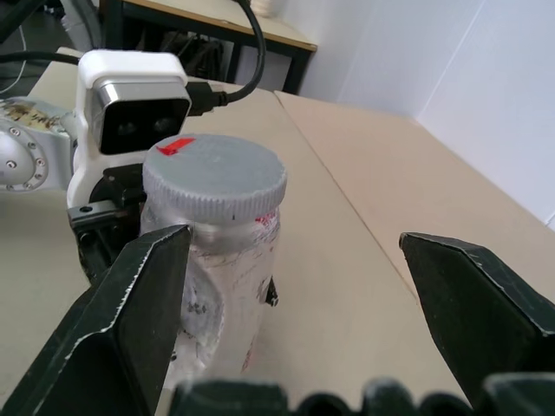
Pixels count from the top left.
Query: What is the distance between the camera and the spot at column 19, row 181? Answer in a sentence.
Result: The spot at column 19, row 181 sits 22.6 cm from the camera.
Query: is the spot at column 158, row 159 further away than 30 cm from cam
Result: No
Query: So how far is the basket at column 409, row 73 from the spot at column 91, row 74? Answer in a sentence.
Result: The camera can't see the basket from here.
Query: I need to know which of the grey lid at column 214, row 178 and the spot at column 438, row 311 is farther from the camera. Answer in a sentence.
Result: Of the grey lid at column 214, row 178 and the spot at column 438, row 311, the more distant from the viewpoint is the grey lid at column 214, row 178.
